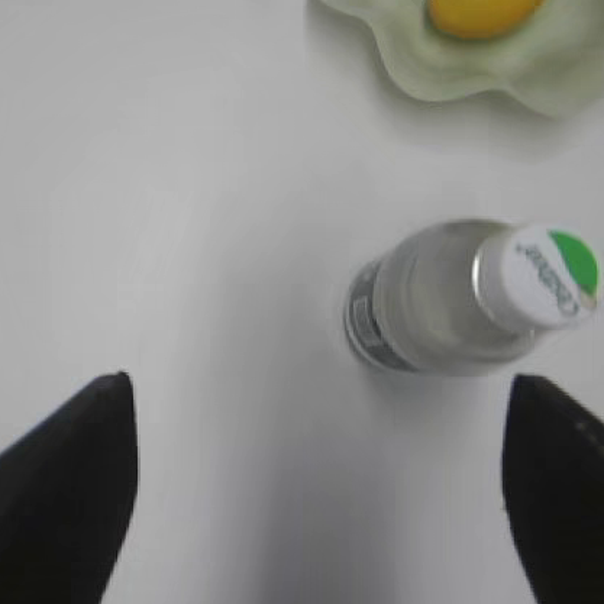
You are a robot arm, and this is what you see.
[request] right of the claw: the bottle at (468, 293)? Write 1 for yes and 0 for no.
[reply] 1
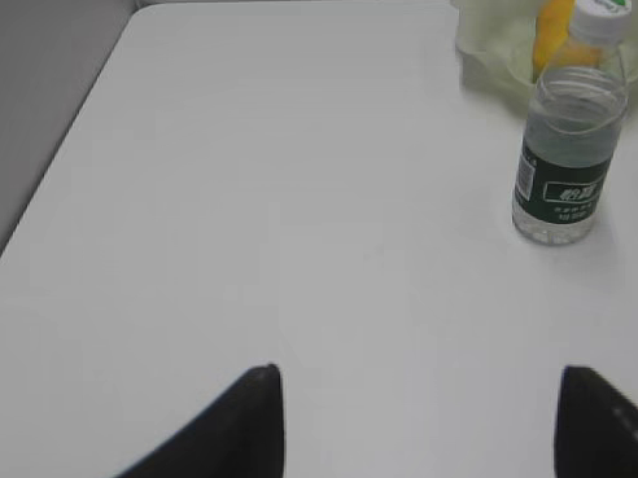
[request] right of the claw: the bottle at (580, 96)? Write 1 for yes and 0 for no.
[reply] 1
